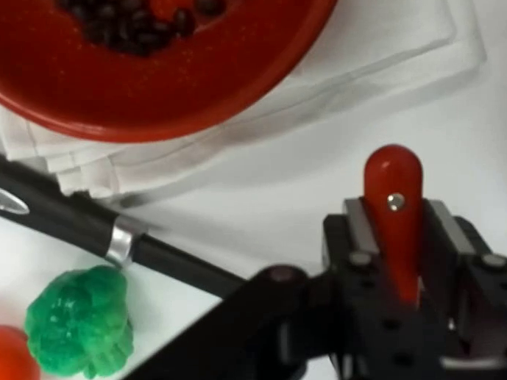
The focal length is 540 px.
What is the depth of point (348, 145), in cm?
26.6
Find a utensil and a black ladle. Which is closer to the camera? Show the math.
Utensil: at (394, 180), depth ≈ 15.5 cm
Black ladle: at (34, 192), depth ≈ 26.1 cm
Compare the depths: 15.5 < 26.1
Answer: utensil
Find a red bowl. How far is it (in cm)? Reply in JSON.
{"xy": [138, 115], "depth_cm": 19.6}
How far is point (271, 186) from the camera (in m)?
0.28
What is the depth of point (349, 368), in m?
0.12
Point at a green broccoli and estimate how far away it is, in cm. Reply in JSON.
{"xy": [79, 323], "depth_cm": 25.8}
